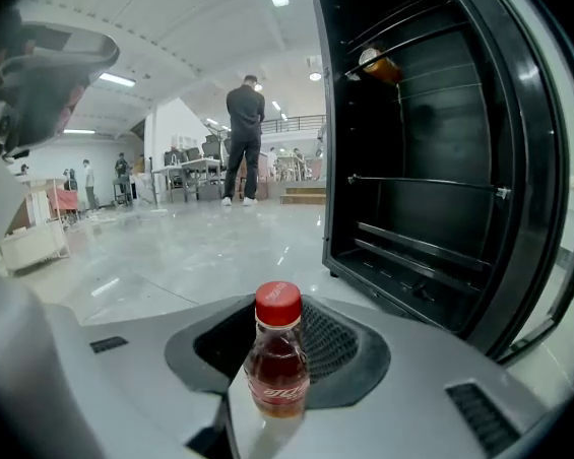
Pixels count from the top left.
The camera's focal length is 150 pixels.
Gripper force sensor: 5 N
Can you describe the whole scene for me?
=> A bottle with a red cap stands close to the camera, in front of a dark mesh-covered recess in a grey surface. To the right is an open black cabinet that looks like a fridge, with an orange item near its top. Behind them is a bright room with a shiny pale floor, tables, and several people, one of them in dark clothes with their back to the camera.
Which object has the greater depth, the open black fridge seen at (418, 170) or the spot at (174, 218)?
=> The spot at (174, 218).
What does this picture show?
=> It shows a small bottle of dark drink close to the camera, with an open black cabinet on the right and people in a large bright room behind.
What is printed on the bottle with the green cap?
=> The bottle's cap is red, not green, and its label has white lettering on red.
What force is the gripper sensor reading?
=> The gripper force sensor reads 5 N.
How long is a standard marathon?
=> About 42.2 kilometres.
